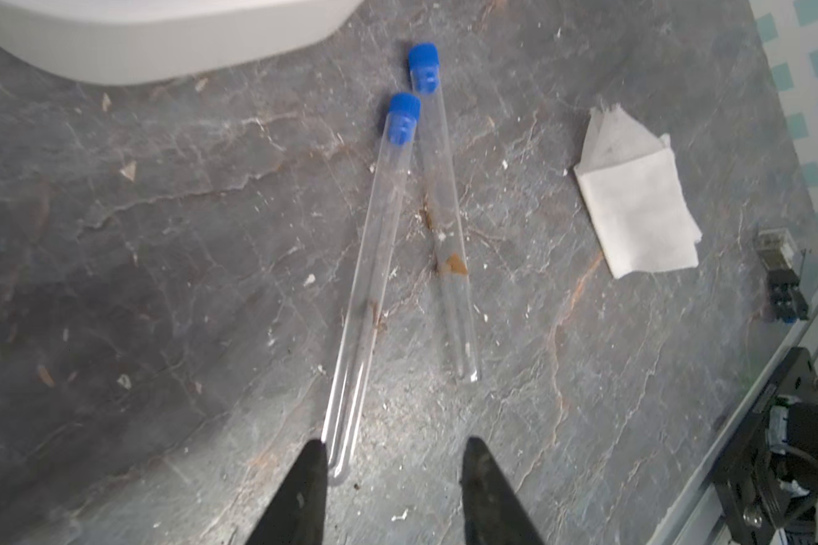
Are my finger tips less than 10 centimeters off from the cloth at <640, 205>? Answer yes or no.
No.
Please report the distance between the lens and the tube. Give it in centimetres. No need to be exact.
19 centimeters.
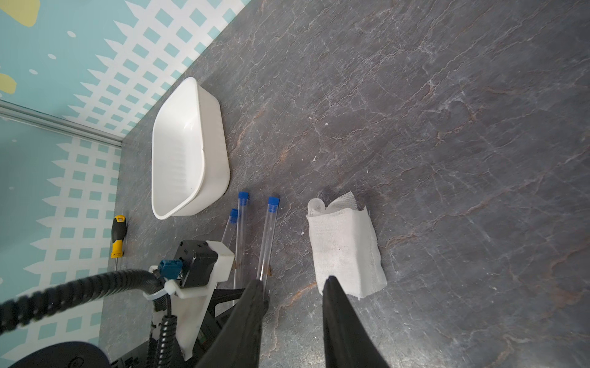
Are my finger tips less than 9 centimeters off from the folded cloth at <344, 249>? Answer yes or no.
No.
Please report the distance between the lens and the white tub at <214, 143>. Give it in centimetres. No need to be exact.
36 centimeters.
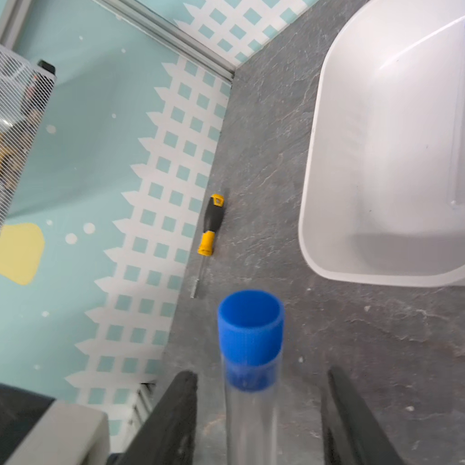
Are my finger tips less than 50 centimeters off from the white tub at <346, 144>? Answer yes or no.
Yes.
